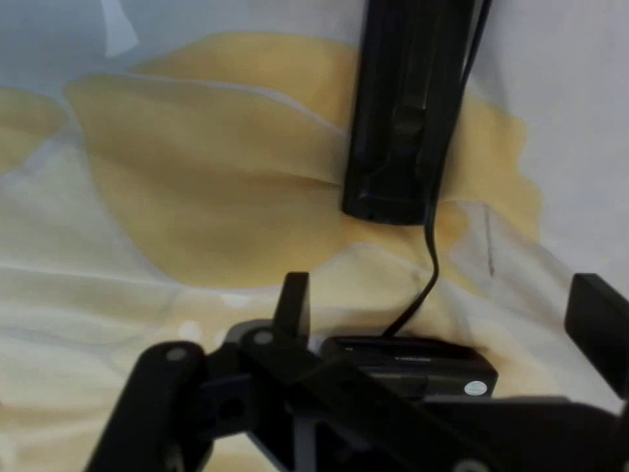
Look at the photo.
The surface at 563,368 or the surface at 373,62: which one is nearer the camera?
The surface at 373,62
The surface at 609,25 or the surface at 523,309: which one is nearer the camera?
The surface at 609,25
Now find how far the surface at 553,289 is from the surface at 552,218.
0.045 m
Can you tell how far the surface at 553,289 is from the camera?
0.270 m
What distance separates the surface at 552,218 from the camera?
0.254 m
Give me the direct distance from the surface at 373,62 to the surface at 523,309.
0.163 m
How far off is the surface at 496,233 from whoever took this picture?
0.257 m
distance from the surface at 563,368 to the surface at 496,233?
0.104 m
